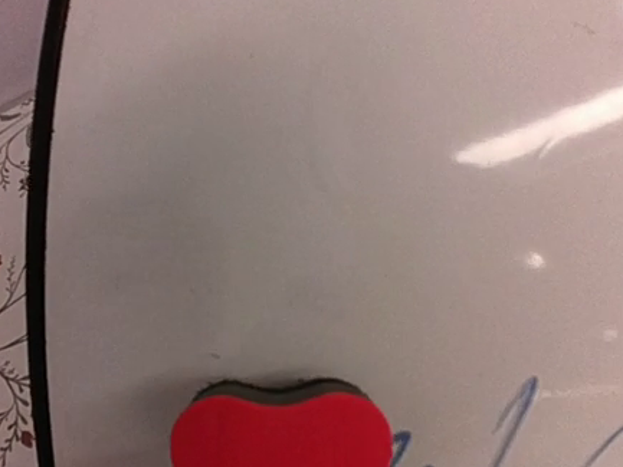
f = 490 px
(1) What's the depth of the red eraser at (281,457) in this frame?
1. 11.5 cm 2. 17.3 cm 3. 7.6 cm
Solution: 3.
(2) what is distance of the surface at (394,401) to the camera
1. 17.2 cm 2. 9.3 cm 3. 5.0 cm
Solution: 2.
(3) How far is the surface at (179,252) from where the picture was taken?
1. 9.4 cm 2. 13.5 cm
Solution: 1.
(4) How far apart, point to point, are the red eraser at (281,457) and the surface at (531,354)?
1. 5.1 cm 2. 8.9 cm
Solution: 1.
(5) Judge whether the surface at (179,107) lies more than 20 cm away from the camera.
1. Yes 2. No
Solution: 2.
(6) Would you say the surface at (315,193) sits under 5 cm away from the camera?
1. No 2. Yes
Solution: 1.
